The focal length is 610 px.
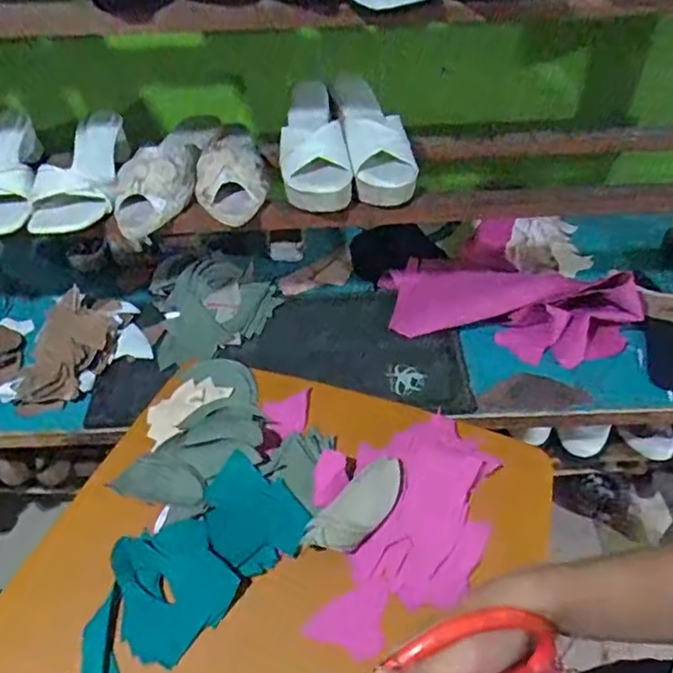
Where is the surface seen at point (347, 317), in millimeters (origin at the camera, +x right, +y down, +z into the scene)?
(18, -32, 1013)

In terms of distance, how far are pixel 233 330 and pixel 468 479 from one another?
47.6 cm

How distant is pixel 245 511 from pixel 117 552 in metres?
0.128

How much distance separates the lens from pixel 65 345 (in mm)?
949

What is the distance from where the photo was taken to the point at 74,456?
1.076 m

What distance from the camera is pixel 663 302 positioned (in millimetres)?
940

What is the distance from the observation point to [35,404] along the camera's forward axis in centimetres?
89.7

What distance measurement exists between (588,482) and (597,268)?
1.910ft

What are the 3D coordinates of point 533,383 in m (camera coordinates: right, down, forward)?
(0.285, 0.068, 0.884)

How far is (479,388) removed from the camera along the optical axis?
0.899 m

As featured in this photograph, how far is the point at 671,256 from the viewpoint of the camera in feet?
3.457

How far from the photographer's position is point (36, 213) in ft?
2.524

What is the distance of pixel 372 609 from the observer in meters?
0.556

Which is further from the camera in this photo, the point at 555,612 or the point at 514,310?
the point at 514,310

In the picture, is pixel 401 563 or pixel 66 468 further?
pixel 66 468

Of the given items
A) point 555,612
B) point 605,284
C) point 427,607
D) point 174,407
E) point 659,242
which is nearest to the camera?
point 555,612

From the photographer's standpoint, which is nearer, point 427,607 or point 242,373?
point 427,607

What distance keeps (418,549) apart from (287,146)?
0.501 m

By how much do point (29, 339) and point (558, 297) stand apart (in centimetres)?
86.4

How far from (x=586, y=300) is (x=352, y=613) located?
60.5cm

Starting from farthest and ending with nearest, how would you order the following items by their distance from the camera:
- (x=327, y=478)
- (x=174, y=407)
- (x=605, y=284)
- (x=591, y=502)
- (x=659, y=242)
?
(x=591, y=502) > (x=659, y=242) > (x=605, y=284) > (x=174, y=407) > (x=327, y=478)

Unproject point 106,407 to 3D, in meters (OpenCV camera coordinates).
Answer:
(-0.338, 0.104, 0.895)

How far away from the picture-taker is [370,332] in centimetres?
98.8
